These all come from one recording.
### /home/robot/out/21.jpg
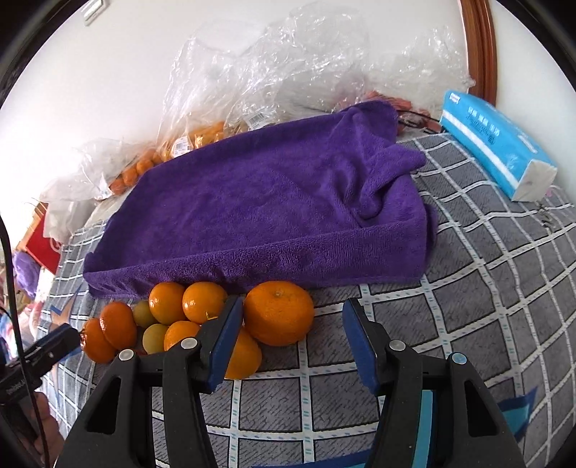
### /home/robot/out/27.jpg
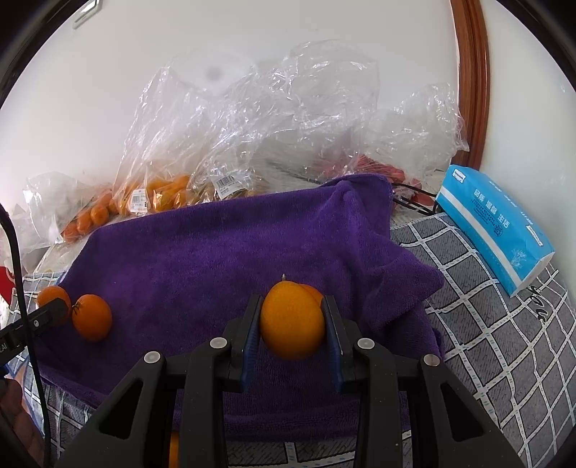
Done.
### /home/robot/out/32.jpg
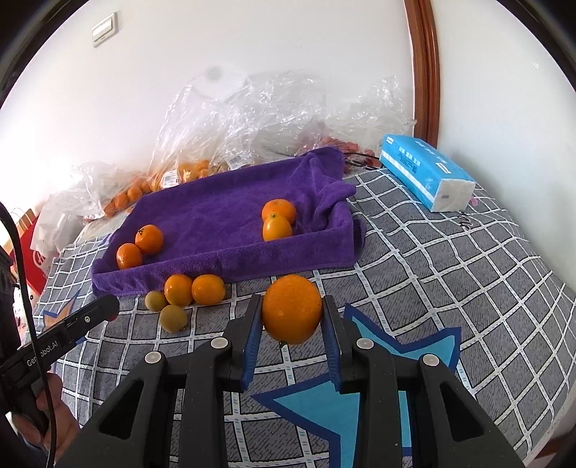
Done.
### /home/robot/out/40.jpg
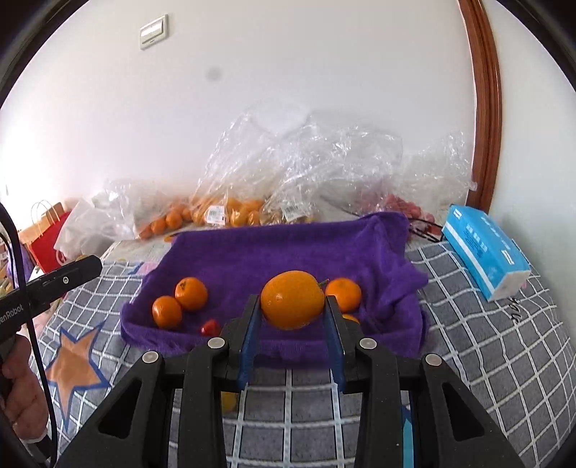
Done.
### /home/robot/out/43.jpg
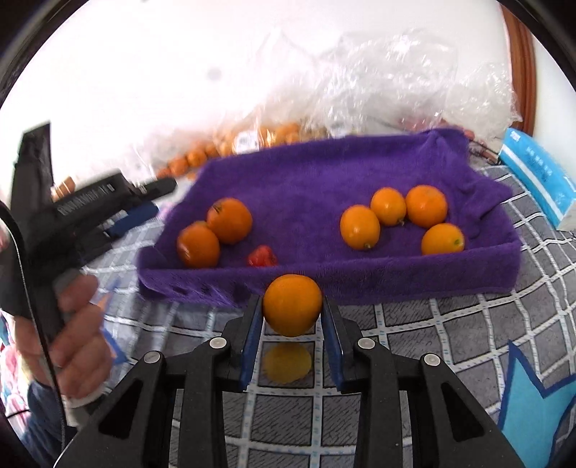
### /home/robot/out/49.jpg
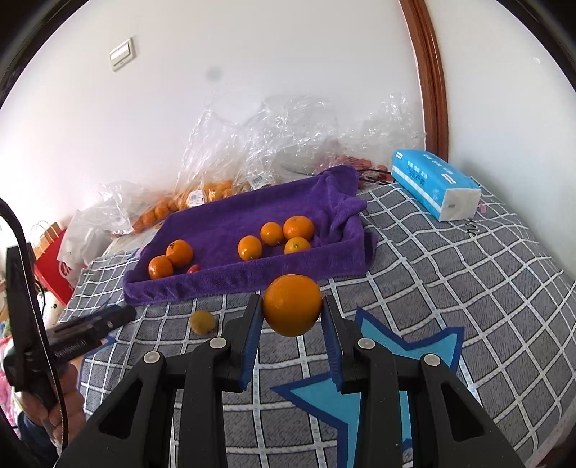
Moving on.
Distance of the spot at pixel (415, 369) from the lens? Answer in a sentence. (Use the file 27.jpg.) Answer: In camera coordinates, the spot at pixel (415, 369) has a depth of 63 mm.
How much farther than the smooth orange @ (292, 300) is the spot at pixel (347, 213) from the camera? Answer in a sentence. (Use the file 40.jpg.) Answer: How much farther the spot at pixel (347, 213) is than the smooth orange @ (292, 300) from the camera: 279 mm.
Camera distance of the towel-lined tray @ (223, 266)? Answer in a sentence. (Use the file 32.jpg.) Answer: The z-distance from the camera to the towel-lined tray @ (223, 266) is 213 mm.
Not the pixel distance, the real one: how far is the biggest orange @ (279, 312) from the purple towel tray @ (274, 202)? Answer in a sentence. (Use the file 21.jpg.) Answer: The distance of the biggest orange @ (279, 312) from the purple towel tray @ (274, 202) is about 123 mm.
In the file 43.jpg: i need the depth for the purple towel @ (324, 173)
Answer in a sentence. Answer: Measured from the camera, the purple towel @ (324, 173) is 268 mm away.
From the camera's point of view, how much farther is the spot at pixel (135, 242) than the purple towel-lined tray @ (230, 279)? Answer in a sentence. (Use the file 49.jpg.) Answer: Measured from the camera, the spot at pixel (135, 242) sits behind the purple towel-lined tray @ (230, 279) by 197 mm.
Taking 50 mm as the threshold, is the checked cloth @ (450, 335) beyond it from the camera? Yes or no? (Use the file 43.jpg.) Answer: yes
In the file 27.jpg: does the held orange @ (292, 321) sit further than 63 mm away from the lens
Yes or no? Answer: yes
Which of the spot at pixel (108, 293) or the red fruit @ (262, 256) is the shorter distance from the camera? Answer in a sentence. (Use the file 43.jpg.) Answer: Checking the spot at pixel (108, 293) against the red fruit @ (262, 256), the one with less depth is the red fruit @ (262, 256).
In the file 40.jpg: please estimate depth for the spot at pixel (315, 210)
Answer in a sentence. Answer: The camera is separated from the spot at pixel (315, 210) by 376 mm.
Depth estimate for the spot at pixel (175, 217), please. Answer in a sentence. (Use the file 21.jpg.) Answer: The distance between the lens and the spot at pixel (175, 217) is 236 mm.
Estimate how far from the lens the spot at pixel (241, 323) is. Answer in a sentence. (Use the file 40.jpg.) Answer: The distance between the lens and the spot at pixel (241, 323) is 92 mm.
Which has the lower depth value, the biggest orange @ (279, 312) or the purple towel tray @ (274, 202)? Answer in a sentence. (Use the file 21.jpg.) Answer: In the depth comparison of the biggest orange @ (279, 312) and the purple towel tray @ (274, 202), the closer one is the biggest orange.
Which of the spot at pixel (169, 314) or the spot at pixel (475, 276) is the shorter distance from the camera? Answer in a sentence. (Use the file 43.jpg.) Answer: Of the two, the spot at pixel (169, 314) and the spot at pixel (475, 276), the one nearest the camera is the spot at pixel (475, 276).
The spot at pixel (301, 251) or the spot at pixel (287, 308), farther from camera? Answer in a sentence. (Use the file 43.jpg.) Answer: Seen from the camera, of the spot at pixel (301, 251) and the spot at pixel (287, 308) the further one is the spot at pixel (301, 251).
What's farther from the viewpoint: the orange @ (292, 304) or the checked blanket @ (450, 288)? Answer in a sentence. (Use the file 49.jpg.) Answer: Between the orange @ (292, 304) and the checked blanket @ (450, 288), the more distant from the lens is the checked blanket.
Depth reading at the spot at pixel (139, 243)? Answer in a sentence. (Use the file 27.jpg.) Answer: From where the picture was taken, the spot at pixel (139, 243) is about 220 mm away.
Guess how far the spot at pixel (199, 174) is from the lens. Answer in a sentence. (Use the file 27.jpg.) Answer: The spot at pixel (199, 174) lies at roughly 255 mm from the camera.
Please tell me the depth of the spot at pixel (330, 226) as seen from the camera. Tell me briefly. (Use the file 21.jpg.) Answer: The depth of the spot at pixel (330, 226) is 169 mm.
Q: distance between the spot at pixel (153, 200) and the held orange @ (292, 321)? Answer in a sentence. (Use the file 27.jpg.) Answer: Going straight from the spot at pixel (153, 200) to the held orange @ (292, 321) covers 284 mm.
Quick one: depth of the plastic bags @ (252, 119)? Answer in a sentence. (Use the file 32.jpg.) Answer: The camera is separated from the plastic bags @ (252, 119) by 351 mm.
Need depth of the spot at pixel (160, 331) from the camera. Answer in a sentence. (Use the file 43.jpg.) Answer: By my estimate, the spot at pixel (160, 331) is 161 mm from the camera.
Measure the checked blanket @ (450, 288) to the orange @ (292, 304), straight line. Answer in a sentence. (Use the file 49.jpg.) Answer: The segment joining the checked blanket @ (450, 288) and the orange @ (292, 304) has a length of 186 mm.
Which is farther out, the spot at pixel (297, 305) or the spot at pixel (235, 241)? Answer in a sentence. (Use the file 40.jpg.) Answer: Of the spot at pixel (297, 305) and the spot at pixel (235, 241), the more distant from the viewpoint is the spot at pixel (235, 241).
